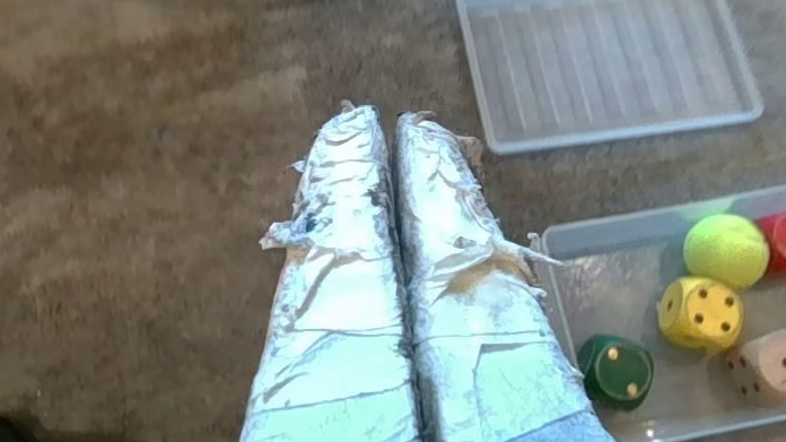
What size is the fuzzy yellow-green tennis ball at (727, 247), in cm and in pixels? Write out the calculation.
Actual span ≈ 5.8 cm
Edges: (716, 280), (738, 216)
Span in the image = √((738 - 716)² + (280 - 216)²) = 68 px
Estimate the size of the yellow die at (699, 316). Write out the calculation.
Actual span ≈ 5.7 cm
Edges: (696, 347), (704, 278)
Span in the image = √((704 - 696)² + (347 - 278)²) = 69 px
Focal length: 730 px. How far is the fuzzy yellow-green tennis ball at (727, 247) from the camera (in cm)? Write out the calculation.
Depth = focal length × actual span / span in the image = 730 × 5.8 / 68 = 62.3 cm
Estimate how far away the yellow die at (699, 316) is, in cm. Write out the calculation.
Depth = focal length × actual span / span in the image = 730 × 5.7 / 69 = 60.3 cm
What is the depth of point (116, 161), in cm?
71.1
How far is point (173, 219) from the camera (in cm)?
69.1
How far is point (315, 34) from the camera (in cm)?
74.8
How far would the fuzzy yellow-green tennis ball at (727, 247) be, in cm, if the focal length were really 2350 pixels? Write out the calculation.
Depth = focal length × actual span / span in the image = 2350 × 5.8 / 68 = 200.4 cm
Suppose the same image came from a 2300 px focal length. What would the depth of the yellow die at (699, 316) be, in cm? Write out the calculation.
Depth = focal length × actual span / span in the image = 2300 × 5.7 / 69 = 190.0 cm
